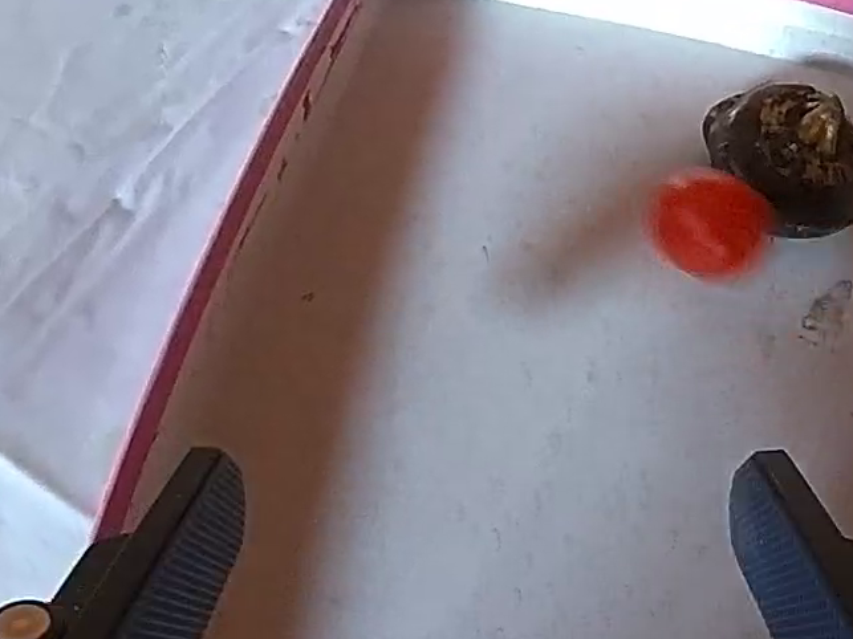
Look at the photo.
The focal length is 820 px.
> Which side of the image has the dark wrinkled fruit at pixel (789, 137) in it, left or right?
right
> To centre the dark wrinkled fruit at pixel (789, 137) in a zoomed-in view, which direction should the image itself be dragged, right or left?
left
